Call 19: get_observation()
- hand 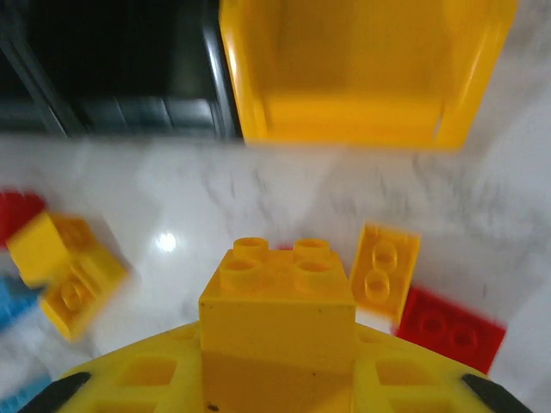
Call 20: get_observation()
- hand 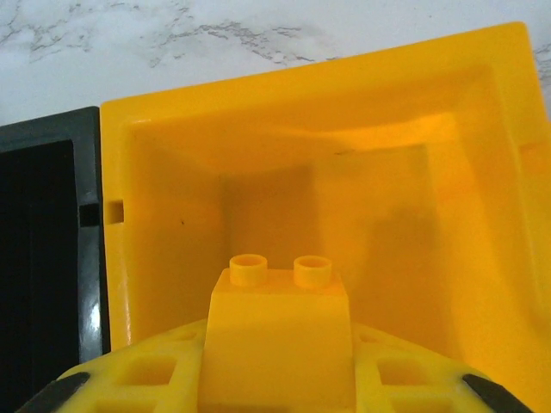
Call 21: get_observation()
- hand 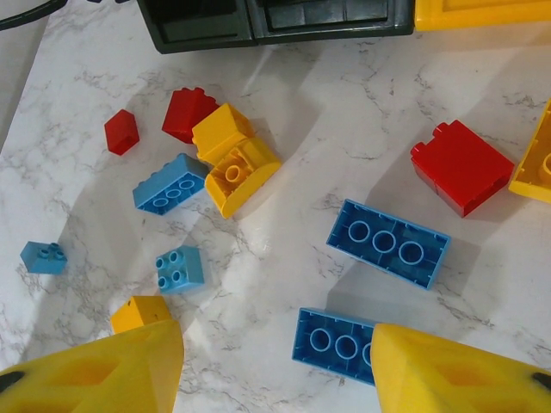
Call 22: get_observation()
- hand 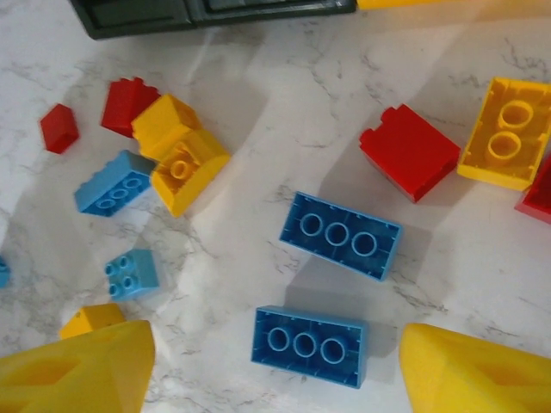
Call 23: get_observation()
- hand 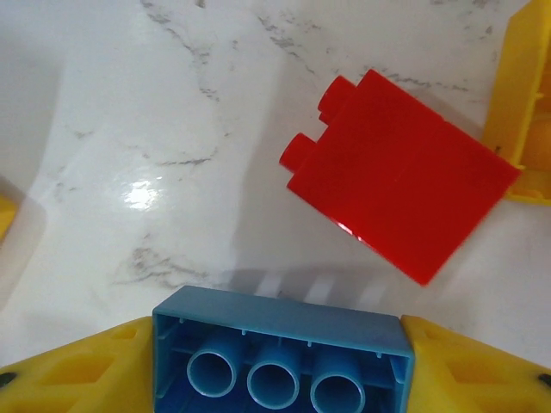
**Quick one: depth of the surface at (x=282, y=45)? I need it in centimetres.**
10

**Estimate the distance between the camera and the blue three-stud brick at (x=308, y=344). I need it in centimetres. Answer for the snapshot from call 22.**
19

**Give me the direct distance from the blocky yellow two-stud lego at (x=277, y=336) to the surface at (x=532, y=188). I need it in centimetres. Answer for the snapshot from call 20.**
7

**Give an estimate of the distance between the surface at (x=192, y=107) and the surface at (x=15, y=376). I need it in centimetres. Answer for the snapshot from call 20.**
18

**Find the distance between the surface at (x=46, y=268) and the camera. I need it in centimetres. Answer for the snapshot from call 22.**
32

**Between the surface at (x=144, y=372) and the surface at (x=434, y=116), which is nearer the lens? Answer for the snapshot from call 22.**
surface at (x=144, y=372)

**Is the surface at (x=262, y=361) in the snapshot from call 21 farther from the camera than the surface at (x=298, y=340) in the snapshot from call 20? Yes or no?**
yes

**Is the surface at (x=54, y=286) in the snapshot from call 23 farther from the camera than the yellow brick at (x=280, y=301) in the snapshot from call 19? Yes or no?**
yes

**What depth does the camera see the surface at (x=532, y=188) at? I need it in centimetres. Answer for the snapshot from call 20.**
8

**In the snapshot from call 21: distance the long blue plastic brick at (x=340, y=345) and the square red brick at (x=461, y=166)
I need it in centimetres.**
12

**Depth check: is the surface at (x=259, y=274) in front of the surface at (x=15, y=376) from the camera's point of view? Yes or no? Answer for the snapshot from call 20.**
yes

